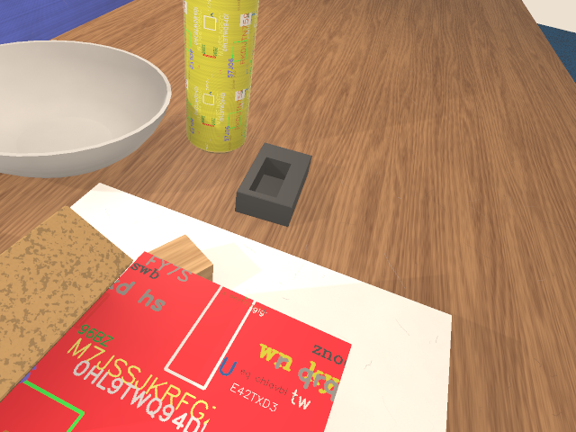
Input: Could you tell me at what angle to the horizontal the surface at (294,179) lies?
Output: around 0°
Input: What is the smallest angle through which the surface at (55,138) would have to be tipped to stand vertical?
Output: around 90°
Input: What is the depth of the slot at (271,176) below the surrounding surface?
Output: around 0.7 inches
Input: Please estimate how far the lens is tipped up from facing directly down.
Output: around 47°
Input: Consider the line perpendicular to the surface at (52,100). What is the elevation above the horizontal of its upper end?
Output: around 55°
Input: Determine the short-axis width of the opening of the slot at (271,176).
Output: around 0.8 inches
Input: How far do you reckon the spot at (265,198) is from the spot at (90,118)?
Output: around 7.2 inches
